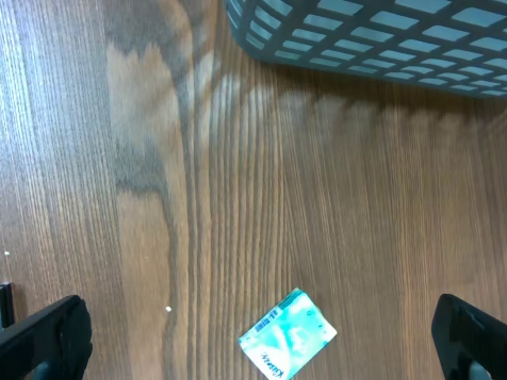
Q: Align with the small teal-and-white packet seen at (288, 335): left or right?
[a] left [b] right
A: b
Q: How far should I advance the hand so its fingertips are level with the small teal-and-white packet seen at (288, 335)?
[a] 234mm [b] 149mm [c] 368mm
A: b
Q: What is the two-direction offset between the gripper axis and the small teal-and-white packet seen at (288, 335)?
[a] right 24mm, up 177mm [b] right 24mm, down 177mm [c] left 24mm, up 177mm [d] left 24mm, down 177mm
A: b
